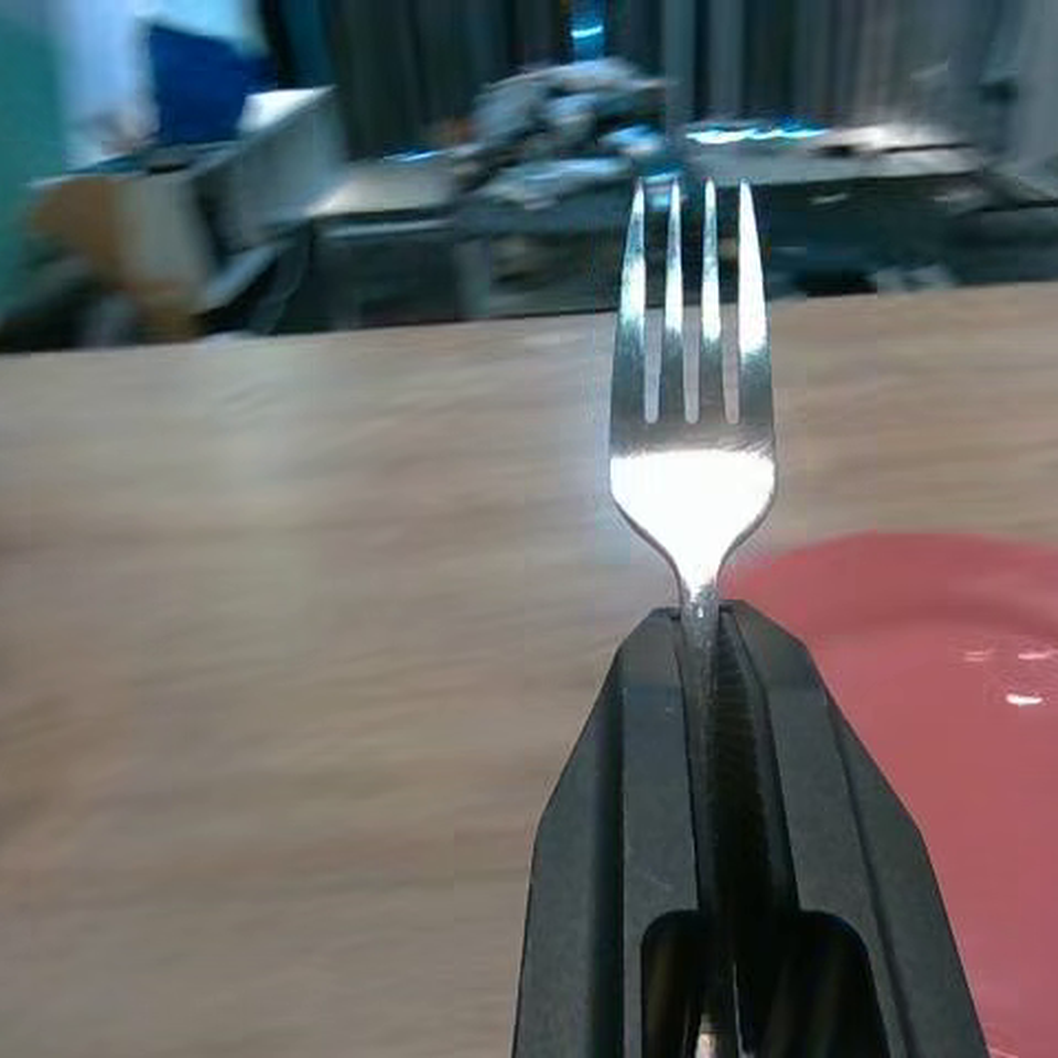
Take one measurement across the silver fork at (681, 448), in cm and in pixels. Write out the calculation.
Actual span ~ 2.4 cm
Endpoints: (611, 448), (774, 448)
Span in pixels = 774 - 611 = 163 px
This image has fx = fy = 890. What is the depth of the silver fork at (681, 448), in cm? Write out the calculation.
Distance from the camera = focal length * actual span / span in pixels = 890 * 2.4 / 163 = 13.1 cm
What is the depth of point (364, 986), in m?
0.20
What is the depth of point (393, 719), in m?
0.28
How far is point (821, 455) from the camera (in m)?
0.40
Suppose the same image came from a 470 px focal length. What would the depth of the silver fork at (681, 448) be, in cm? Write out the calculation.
Distance from the camera = focal length * actual span / span in pixels = 470 * 2.4 / 163 = 6.9 cm
